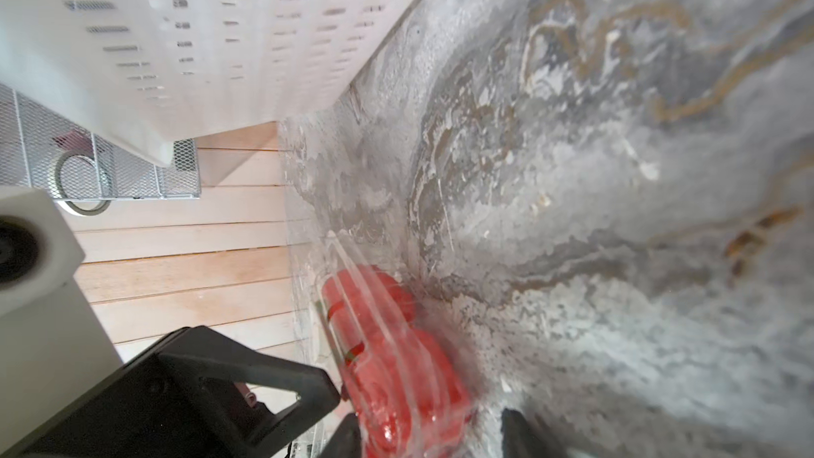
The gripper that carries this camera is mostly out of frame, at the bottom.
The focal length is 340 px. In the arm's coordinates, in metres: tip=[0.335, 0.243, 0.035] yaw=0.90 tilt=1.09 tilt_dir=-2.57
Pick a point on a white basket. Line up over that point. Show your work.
White basket: at (166, 43)
Going straight down, the gripper lands at: (501, 405)
Gap right in the image ~ -0.058 m
Gap up in the image ~ 0.102 m
Image right, in the arm's axes = (cos(yaw), sin(yaw)) = (cos(0.90), sin(0.90)) = (0.622, 0.783)
Image up, in the arm's axes = (-sin(yaw), cos(yaw)) = (-0.783, 0.622)
Move = gap right * image right + gap up * image up = -0.058 * (0.622, 0.783) + 0.102 * (-0.783, 0.622) = (-0.116, 0.018) m
Goal = tip + move = (0.335, 0.243) + (-0.116, 0.018) = (0.219, 0.261) m
Length of the move = sqrt((-0.116)**2 + 0.018**2) = 0.117 m
Lined up before the move (within 0.02 m)? 0.117 >= 0.02, so no
